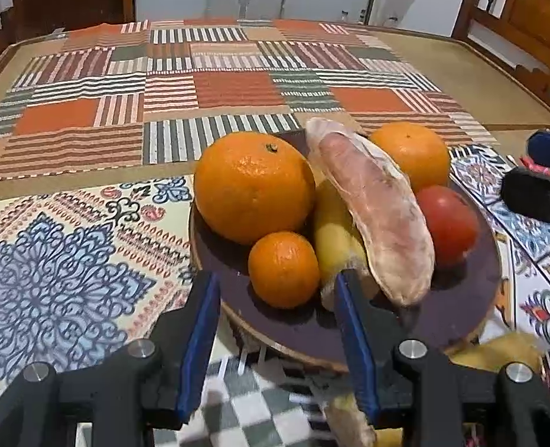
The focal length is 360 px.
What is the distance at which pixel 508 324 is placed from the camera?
0.197m

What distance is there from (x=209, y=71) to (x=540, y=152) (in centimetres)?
78.5

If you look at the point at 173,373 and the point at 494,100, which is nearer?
the point at 173,373

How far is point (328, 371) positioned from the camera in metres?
0.173

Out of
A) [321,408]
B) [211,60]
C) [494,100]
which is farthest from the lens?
[494,100]

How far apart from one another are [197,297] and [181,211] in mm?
145

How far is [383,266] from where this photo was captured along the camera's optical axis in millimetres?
162

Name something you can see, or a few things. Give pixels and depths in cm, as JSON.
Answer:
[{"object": "banana", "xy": [338, 242], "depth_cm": 17.7}]

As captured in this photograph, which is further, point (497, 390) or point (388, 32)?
point (388, 32)

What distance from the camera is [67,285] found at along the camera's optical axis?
188mm

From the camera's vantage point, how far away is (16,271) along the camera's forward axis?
18.7cm

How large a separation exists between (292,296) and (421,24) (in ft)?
6.720

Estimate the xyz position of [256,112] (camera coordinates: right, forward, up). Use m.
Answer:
(-0.036, 0.688, 0.216)

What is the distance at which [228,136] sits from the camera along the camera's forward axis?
19.2cm

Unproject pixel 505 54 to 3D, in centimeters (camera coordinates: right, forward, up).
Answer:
(100.7, 121.4, 70.5)

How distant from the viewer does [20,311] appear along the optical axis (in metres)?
0.170

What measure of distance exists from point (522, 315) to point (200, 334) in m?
0.222

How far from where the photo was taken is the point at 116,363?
72 mm
